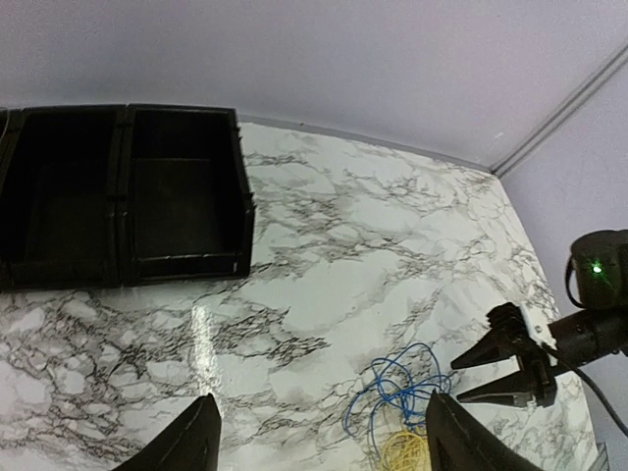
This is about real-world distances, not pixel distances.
how far the spot at pixel (419, 454) from the spot at pixel (330, 167)
Tell me briefly.
Answer:
Close to 39.9 cm.
As seen in the photo, which lies farther from the camera: the spot at pixel (322, 389) or the spot at pixel (422, 106)? Tell me briefly.
Answer:
The spot at pixel (422, 106) is further away.
From the camera, how far is the spot at pixel (526, 207)? Tell me briefly.
Answer:
Maybe 70.5 cm.
what is distance between the spot at pixel (526, 207) and the spot at pixel (47, 294)
Tell me briefly.
Answer:
Estimated: 90.7 cm.
